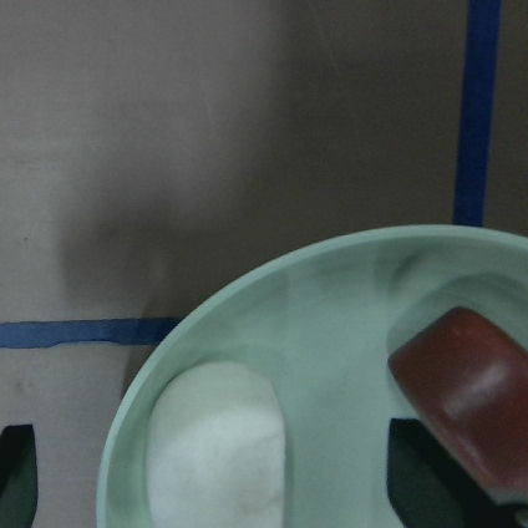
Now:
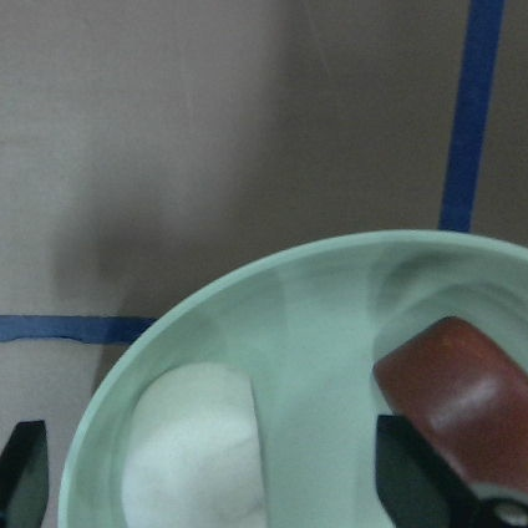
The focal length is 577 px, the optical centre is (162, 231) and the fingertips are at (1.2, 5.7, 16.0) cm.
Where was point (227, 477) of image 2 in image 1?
[247, 472]
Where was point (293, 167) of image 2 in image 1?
[306, 168]
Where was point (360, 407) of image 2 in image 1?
[377, 398]
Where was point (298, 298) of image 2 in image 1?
[310, 295]
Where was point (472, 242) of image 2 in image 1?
[477, 234]
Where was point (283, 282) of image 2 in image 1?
[294, 281]
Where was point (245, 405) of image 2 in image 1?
[265, 401]
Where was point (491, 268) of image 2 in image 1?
[497, 259]
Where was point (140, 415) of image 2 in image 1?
[164, 415]
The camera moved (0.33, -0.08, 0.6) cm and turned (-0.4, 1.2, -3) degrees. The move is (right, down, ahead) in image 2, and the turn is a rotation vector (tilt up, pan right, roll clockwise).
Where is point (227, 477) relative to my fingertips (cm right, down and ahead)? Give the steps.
Match in image 1: (247, 472)
Lens distortion: small
Corrected for the turn = (247, 472) rotated by (0.4, -1.2, 3) degrees = (222, 470)
Shift in y = 470 - 477 = -7 px, too small to triangulate
Estimated depth ≈ 15.9 cm
Right of the camera = (x - centre x) * depth / focal length = (227 - 162) * 15.9 / 577 = 1.8 cm
Down from the camera = (y - centre y) * depth / focal length = (477 - 231) * 15.9 / 577 = 6.8 cm
Offset = (right, down, depth) - fingertips = (1.8, 6.8, 15.9) - (1.2, 5.7, 16.0) = (0.6, 1.1, -0.1) cm
Between the fingers? maybe
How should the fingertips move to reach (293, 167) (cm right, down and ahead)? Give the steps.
Match in image 1: (306, 168)
Lens distortion: small
Corrected for the turn = (306, 168) rotated by (0.4, -1.2, 3) degrees = (297, 172)
Shift in y = 172 - 167 = 5 px, too small to triangulate
Estimated depth ≈ 17.8 cm
Right of the camera = (x - centre x) * depth / focal length = (293 - 162) * 17.8 / 577 = 4.0 cm
Down from the camera = (y - centre y) * depth / focal length = (167 - 231) * 17.8 / 577 = -2.0 cm
Offset = (right, down, depth) - fingertips = (4.0, -2.0, 17.8) - (1.2, 5.7, 16.0) = (2.8, -7.7, 1.8) cm
Between the fingers? no
